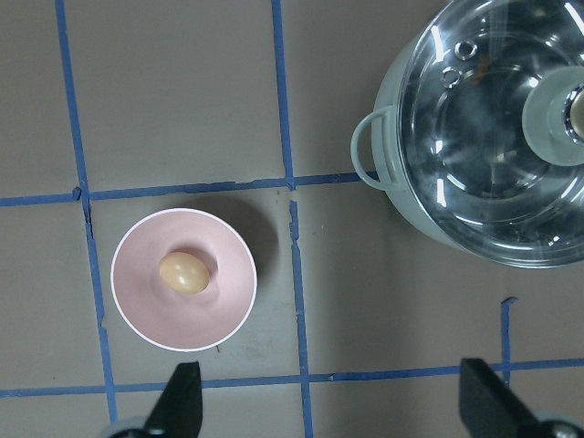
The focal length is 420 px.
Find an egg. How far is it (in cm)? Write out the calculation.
Location: (185, 273)
Edge pixels: (160, 265), (208, 280)
Size in the image = √((208 - 160)² + (280 - 265)²) = 50 px
Actual size ≈ 5.5 cm
Distance from the camera = focal length · actual size / size in the image = 420 · 5.5 / 50 = 46.2 cm
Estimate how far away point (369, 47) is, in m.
0.459
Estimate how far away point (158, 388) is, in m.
0.515
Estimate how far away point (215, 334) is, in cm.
44.6
